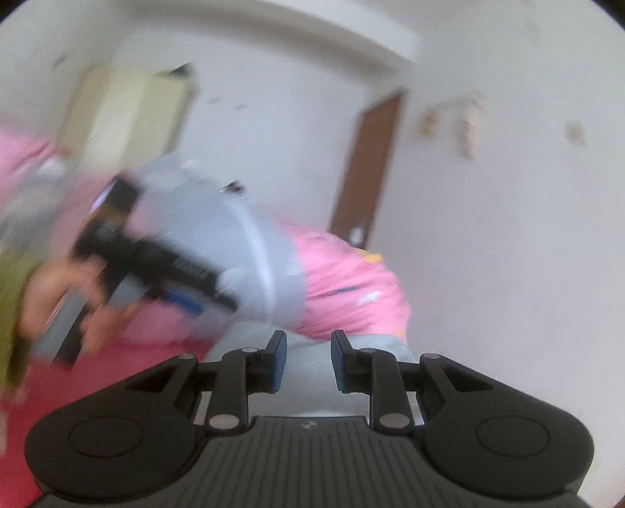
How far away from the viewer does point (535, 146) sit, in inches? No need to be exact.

Approx. 33 in.

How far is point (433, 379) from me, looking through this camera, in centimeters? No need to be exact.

Approx. 7 cm.

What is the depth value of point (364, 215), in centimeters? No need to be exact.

Approx. 224 cm.

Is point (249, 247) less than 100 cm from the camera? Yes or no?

Yes.

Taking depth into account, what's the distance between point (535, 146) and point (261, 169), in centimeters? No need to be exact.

Approx. 227 cm.

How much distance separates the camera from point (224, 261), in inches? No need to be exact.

Approx. 17 in.

